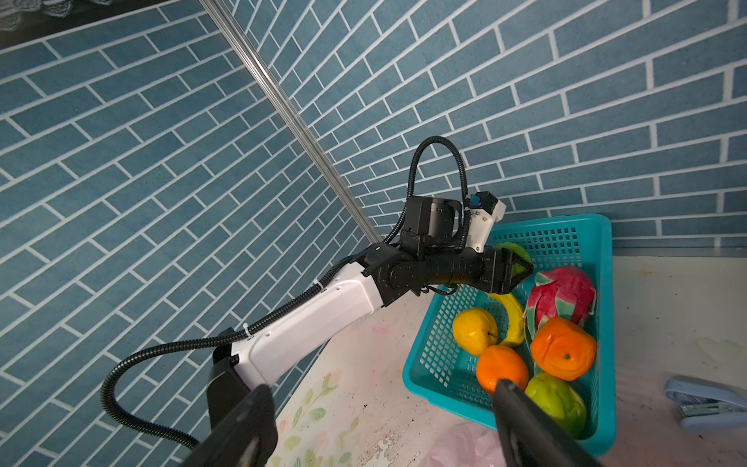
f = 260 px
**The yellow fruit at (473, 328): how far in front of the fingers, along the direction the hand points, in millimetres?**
Measured along the approach axis, the fingertips are short of the yellow fruit at (473, 328) by 284 millimetres.

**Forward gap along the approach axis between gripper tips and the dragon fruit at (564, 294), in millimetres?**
In the pointing direction, the distance still to close between the jaws and the dragon fruit at (564, 294) is 257 millimetres.

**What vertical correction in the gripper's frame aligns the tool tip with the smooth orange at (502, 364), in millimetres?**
For the arm to point straight at the smooth orange at (502, 364), its up/down shift in the gripper's frame is 249 millimetres down.

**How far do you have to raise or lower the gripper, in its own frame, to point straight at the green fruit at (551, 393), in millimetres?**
For the arm to point straight at the green fruit at (551, 393), its up/down shift in the gripper's own frame is 215 millimetres down.

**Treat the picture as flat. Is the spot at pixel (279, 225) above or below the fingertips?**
In the picture, the spot at pixel (279, 225) is above the fingertips.

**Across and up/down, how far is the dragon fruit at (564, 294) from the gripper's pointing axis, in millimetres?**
The in-plane displacement from the gripper axis to the dragon fruit at (564, 294) amounts to 280 millimetres right and 152 millimetres down.

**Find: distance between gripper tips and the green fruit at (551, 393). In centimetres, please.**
The Euclidean distance from the gripper fingertips to the green fruit at (551, 393) is 34.1 centimetres.

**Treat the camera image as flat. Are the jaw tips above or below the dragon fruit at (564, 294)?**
The jaw tips appear below the dragon fruit at (564, 294) in the camera image.

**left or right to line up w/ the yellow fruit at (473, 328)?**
To grasp the yellow fruit at (473, 328), the jaws have to slide right.

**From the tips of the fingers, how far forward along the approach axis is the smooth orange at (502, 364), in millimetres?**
The approach depth from the fingertips to the smooth orange at (502, 364) is about 222 millimetres.

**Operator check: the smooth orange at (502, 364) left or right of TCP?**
With the gripper as reference, the smooth orange at (502, 364) sits to the right.

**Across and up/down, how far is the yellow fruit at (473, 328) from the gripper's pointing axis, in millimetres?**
The in-plane displacement from the gripper axis to the yellow fruit at (473, 328) amounts to 166 millimetres right and 240 millimetres down.

